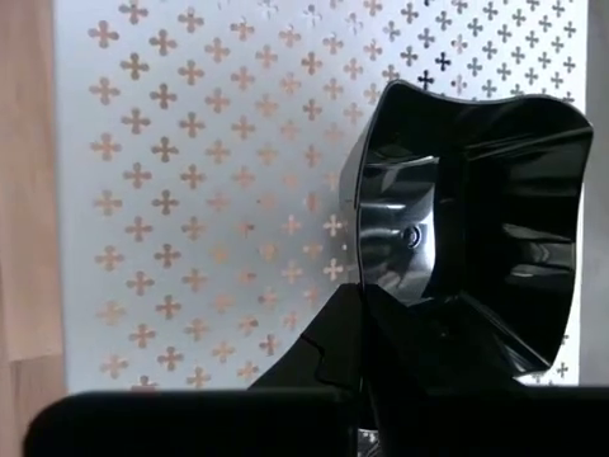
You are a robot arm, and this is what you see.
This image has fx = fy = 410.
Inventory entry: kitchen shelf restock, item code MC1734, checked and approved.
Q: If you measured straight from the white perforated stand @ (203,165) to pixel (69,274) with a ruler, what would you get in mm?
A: around 50 millimetres
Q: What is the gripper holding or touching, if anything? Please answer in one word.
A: Dish
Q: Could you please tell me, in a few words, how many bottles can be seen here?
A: No bottles are visible
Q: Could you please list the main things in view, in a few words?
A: Glossy black wavy-rimmed dish, white perforated surface, black gripper
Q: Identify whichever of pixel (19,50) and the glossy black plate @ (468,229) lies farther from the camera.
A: pixel (19,50)
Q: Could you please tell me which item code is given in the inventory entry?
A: MC1734
